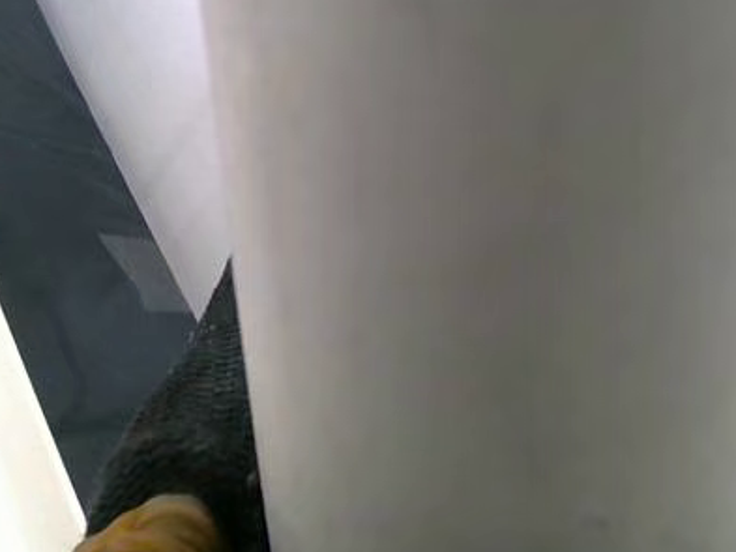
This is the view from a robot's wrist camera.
* **camera range to the spot at (609, 195):** 0.046 m.
* **the spot at (283, 543) depth value:** 0.063 m.
* **distance camera to the spot at (456, 122):** 0.045 m.
* **the spot at (499, 494) distance to camera:** 0.056 m.
